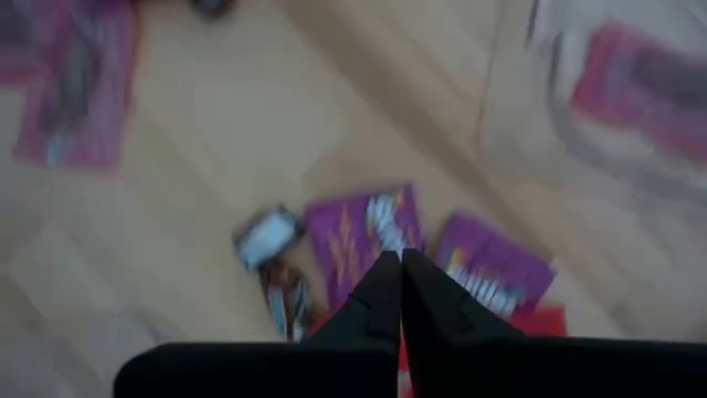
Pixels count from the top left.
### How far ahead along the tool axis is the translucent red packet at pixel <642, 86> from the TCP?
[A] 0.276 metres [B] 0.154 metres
[B] 0.154 metres

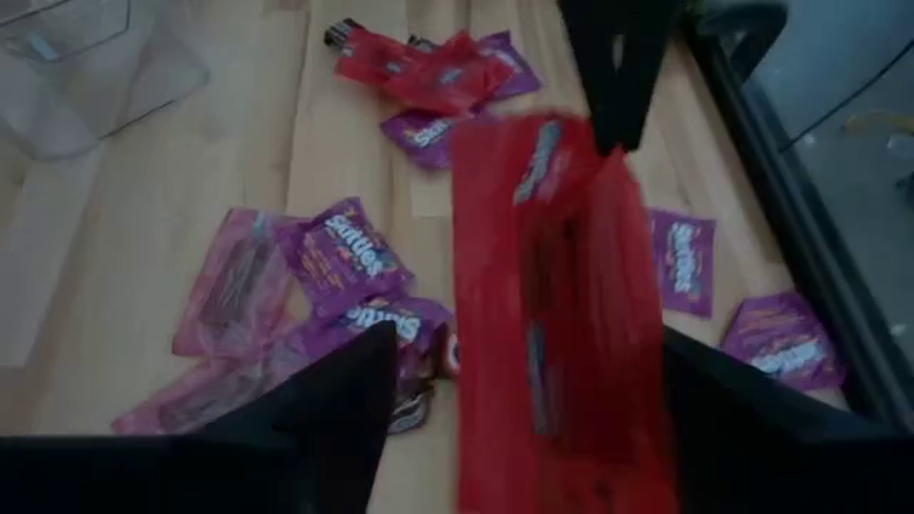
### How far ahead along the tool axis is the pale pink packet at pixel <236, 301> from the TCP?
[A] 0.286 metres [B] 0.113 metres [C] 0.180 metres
[C] 0.180 metres

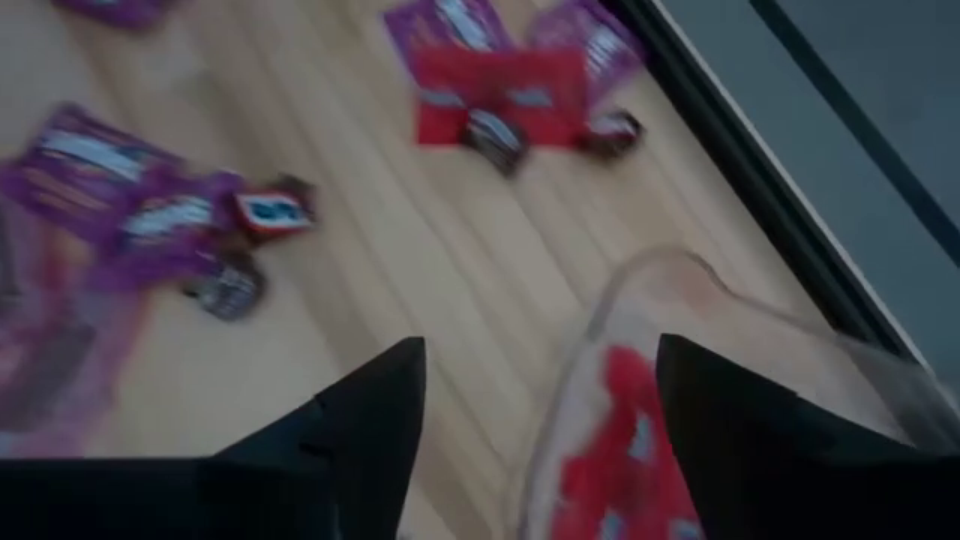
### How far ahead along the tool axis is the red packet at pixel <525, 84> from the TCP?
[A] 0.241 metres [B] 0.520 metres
[A] 0.241 metres

